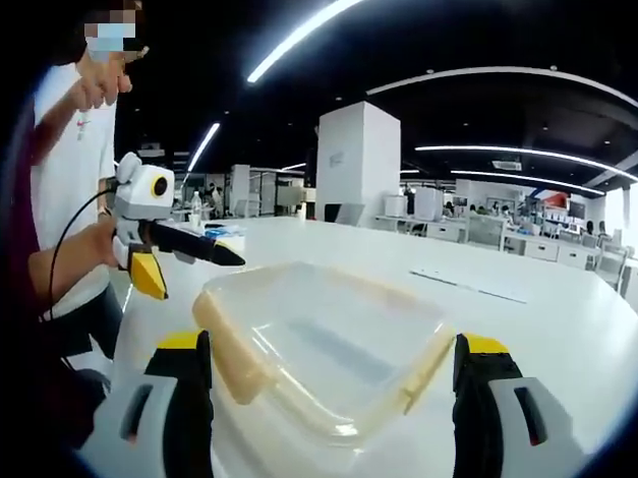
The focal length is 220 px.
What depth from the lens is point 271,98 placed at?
316.6 cm

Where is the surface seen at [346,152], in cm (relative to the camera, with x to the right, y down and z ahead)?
(43.2, -141.7, 328.1)

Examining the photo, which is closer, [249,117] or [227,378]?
[227,378]

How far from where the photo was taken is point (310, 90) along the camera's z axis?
2935 mm

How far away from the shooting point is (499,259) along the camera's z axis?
23.16 inches

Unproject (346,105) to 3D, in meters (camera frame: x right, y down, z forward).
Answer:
(0.459, -2.425, 3.330)

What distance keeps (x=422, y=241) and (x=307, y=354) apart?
904mm

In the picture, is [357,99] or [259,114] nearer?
[357,99]

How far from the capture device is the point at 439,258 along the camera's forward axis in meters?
0.616

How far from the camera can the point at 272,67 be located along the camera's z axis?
2259mm

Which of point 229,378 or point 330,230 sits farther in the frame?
point 330,230

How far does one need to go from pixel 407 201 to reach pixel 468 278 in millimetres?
2691

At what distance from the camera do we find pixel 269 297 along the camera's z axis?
0.246 meters

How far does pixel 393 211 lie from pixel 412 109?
2.104 metres

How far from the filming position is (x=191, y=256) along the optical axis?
0.784 feet

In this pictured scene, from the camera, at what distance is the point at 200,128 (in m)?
4.019

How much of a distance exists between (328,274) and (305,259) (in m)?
0.345
